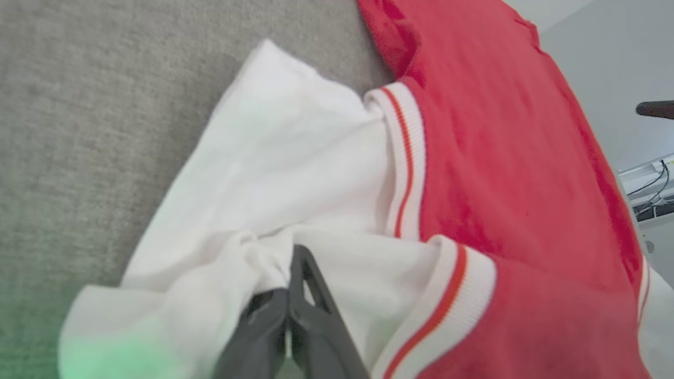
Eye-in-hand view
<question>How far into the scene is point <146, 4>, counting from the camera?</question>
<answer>9.7 centimetres</answer>
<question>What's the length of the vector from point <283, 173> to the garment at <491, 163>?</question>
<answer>11.1 centimetres</answer>
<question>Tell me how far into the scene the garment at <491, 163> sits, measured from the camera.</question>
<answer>17.8 centimetres</answer>
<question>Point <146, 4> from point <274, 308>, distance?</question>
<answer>8.5 centimetres</answer>
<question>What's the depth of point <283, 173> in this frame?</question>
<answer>10.3 centimetres</answer>
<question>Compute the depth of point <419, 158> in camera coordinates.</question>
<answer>13.8 centimetres</answer>
